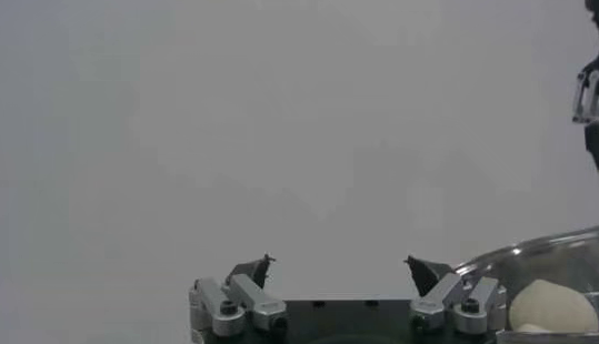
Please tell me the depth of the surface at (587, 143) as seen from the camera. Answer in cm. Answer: 37.3 centimeters
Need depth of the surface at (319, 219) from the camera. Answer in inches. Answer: 23.7 inches
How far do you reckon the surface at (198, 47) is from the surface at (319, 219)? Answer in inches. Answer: 13.3 inches
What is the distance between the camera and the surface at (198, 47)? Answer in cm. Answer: 59.5 centimeters
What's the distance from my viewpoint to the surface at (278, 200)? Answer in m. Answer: 0.599 meters
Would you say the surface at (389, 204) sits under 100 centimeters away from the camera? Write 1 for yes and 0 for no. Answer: 1
